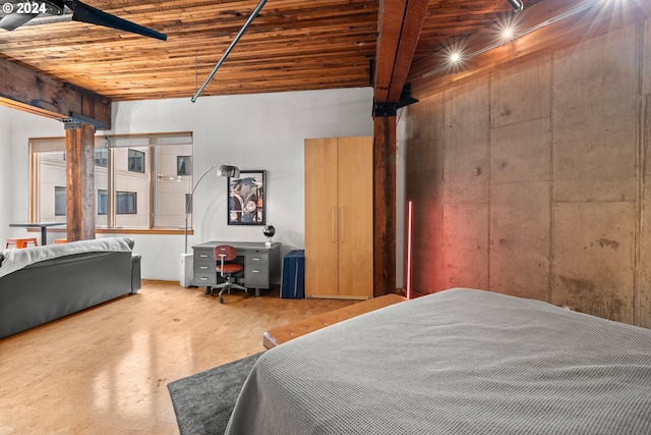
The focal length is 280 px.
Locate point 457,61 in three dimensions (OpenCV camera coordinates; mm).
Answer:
(1538, -1817, 3326)

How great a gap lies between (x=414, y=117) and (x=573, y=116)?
1.97 metres

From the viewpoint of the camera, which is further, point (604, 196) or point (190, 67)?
point (190, 67)

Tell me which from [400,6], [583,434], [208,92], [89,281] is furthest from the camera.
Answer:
[208,92]

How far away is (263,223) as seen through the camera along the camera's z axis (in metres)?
4.95

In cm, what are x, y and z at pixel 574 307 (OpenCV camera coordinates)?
(235, 85, 269)

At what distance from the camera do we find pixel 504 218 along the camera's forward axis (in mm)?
3244

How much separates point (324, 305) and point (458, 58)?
3.53 m

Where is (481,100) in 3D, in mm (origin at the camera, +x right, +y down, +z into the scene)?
(1884, -1411, 3438)

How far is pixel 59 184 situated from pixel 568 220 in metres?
8.46

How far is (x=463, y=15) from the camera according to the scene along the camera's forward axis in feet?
9.50

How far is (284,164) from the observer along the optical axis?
4.89 metres

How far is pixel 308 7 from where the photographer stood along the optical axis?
2840 millimetres

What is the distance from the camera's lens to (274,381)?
36.9 inches

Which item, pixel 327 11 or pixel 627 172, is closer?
pixel 627 172

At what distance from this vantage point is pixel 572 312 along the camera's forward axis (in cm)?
141

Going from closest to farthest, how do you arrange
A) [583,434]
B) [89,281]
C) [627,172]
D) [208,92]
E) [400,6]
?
[583,434]
[400,6]
[627,172]
[89,281]
[208,92]

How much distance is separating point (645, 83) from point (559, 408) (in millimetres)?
2931

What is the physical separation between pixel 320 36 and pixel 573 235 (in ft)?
11.1

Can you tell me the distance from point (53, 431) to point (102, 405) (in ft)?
0.81

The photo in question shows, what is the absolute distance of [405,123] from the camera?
14.6 feet

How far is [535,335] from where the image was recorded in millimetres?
1160

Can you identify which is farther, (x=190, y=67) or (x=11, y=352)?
(x=190, y=67)
